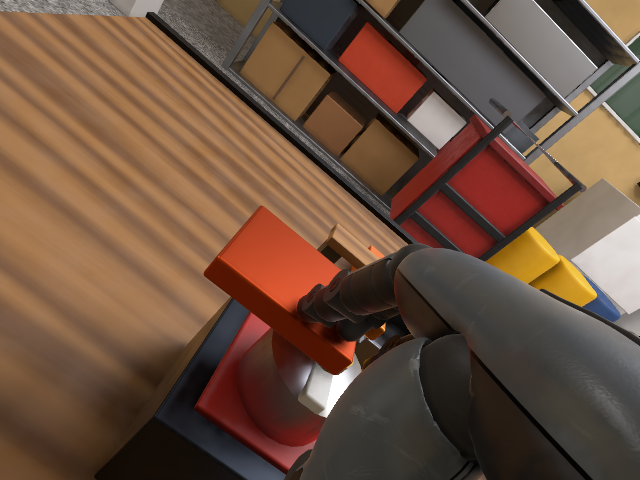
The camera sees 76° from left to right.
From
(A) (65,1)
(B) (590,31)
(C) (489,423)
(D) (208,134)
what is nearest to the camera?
(C) (489,423)

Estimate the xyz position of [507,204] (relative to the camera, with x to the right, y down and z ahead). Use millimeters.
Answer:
(1168, -221, 2568)

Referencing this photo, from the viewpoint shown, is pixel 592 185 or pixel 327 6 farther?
pixel 592 185

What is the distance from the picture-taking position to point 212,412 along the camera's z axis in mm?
239

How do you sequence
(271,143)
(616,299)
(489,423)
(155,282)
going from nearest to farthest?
(489,423) → (155,282) → (271,143) → (616,299)

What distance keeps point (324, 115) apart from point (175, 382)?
341.5cm

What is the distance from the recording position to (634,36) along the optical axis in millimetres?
3930

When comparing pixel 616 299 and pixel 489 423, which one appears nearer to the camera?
pixel 489 423

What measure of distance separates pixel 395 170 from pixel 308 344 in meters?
3.466

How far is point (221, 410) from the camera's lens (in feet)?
0.800

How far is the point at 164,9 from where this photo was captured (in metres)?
3.366

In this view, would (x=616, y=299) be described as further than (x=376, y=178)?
Yes

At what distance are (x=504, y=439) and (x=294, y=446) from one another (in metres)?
0.224

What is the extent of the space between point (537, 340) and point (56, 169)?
461mm

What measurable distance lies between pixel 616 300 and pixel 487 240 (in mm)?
2169

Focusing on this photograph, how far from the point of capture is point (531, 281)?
10.824 feet

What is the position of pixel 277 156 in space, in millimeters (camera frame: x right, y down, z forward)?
(-79, -156, 770)

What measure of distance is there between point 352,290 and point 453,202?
8.515 feet

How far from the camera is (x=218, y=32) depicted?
3.884 metres

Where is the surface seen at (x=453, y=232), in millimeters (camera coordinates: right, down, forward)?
(881, -50, 2721)

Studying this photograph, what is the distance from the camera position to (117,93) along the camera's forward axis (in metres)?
0.567

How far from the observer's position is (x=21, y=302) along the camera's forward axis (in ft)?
1.002

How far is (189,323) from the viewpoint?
1.282 feet
